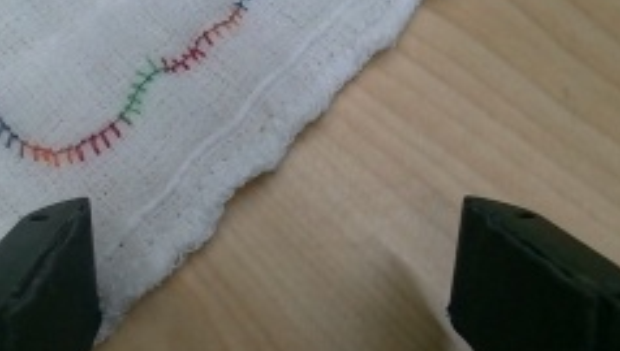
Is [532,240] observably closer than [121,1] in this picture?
Yes

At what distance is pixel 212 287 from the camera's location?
0.356 feet

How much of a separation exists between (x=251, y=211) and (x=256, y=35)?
0.141 ft

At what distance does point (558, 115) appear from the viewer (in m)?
0.139

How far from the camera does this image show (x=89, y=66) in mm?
113

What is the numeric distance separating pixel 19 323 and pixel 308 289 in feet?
0.208

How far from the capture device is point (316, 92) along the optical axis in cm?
12.8

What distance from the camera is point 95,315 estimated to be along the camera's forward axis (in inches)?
3.82

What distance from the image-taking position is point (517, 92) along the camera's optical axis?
0.139 meters

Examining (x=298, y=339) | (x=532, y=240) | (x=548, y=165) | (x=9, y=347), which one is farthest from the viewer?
(x=548, y=165)

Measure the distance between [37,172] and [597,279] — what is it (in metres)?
0.083

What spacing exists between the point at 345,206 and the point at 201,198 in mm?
30

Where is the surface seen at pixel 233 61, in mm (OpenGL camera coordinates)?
(-18, 26, -127)

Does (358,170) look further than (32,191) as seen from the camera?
Yes

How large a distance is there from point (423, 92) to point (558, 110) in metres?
0.032

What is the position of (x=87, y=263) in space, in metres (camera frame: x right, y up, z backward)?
(-0.033, -0.013, -0.081)

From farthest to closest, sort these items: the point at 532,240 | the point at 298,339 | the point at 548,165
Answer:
the point at 548,165
the point at 298,339
the point at 532,240

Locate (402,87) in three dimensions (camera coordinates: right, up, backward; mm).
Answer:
(20, 20, -134)

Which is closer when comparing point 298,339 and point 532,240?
point 532,240

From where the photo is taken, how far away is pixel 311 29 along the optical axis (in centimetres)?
13.5

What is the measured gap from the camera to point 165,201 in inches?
4.20

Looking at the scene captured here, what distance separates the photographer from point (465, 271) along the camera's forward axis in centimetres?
9.2

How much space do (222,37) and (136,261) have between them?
0.056 metres
